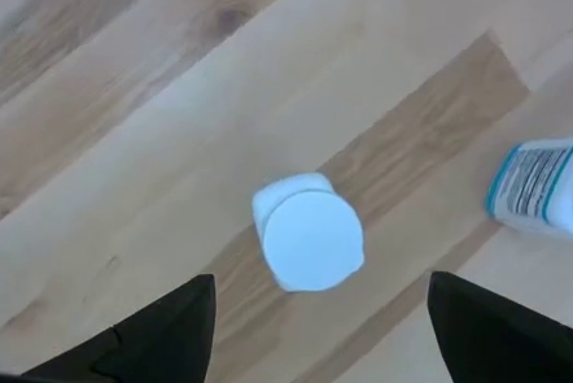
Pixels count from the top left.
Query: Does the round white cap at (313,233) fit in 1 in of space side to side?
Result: Nope.
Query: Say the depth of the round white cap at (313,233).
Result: 6.4 in.
